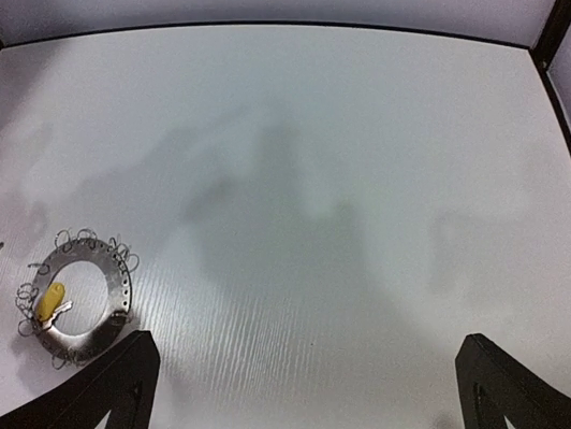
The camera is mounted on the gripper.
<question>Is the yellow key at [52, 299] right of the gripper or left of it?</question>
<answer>Left!</answer>
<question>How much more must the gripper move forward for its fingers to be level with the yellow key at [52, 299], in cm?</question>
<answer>Around 16.3 cm forward.</answer>
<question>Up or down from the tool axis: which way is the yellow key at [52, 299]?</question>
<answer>Go down.</answer>
